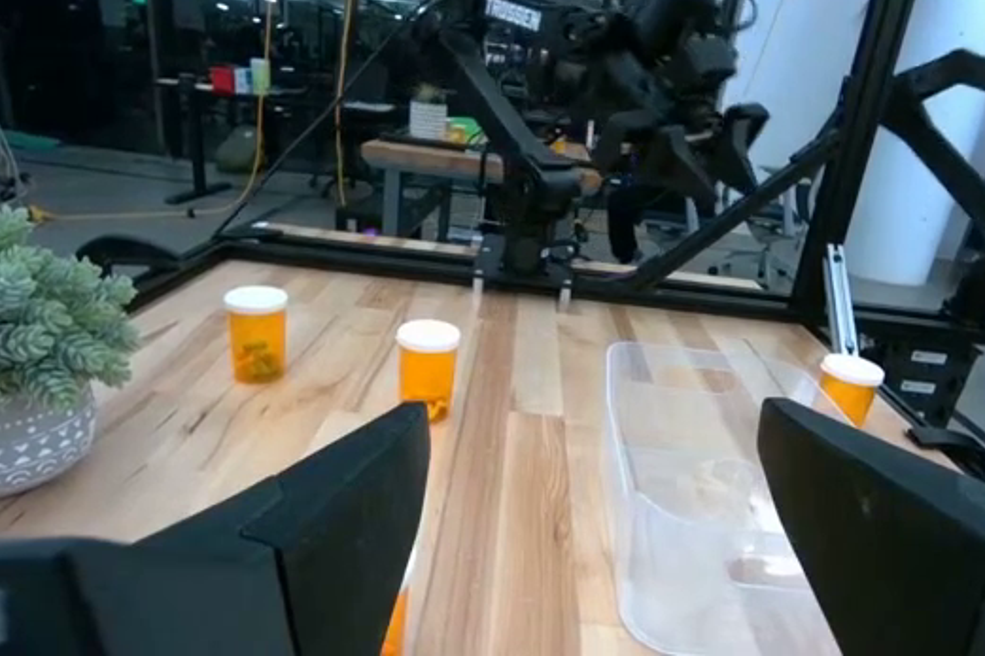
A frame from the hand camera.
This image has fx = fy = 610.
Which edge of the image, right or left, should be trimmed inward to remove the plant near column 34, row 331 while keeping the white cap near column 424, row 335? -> Left.
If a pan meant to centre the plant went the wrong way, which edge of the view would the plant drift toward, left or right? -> Left.
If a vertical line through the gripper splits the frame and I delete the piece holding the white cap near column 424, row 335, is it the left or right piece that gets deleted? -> Left.
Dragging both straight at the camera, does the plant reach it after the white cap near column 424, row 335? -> No.
